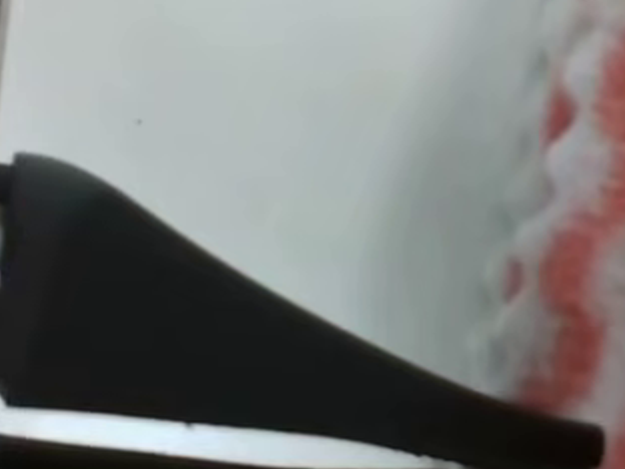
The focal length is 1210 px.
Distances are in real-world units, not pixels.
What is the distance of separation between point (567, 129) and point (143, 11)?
0.242 feet

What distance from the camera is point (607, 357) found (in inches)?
5.65

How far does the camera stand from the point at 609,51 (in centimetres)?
14.7

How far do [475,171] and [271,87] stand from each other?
0.034 m

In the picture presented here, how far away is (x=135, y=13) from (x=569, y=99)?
0.074 m

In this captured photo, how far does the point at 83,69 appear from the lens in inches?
7.76

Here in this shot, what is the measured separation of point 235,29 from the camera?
184mm

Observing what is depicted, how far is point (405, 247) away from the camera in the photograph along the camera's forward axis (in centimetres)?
17.2

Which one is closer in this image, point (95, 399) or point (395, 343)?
point (95, 399)

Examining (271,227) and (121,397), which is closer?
(121,397)

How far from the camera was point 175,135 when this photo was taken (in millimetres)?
189

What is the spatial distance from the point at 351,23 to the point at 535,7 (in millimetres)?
26

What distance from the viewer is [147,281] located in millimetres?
108

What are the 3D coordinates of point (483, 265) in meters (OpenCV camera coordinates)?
(0.023, 0.004, 0.166)

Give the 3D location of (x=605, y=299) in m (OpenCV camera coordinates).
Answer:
(0.034, 0.008, 0.144)

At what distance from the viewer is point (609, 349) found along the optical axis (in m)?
0.144

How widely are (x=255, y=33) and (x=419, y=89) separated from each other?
2.8cm

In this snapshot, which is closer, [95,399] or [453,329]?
[95,399]

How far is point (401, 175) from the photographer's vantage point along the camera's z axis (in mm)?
172

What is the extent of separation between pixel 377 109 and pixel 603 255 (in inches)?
1.70

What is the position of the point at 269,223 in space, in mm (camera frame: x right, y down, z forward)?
(-6, -2, 182)
